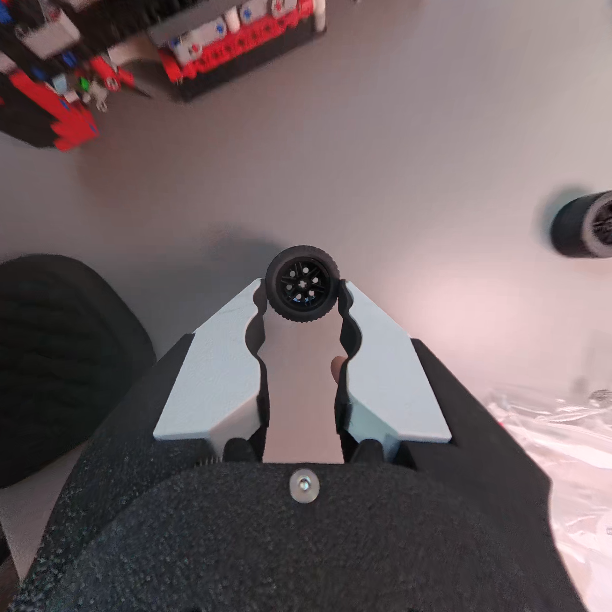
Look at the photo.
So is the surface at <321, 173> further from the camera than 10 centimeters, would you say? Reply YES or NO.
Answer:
YES
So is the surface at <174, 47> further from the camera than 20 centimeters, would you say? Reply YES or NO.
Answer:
NO
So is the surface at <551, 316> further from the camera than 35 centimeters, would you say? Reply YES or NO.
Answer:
NO
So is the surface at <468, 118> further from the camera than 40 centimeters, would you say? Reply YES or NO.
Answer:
NO
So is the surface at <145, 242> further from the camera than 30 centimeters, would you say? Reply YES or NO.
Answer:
NO
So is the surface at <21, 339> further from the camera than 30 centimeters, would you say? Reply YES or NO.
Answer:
NO
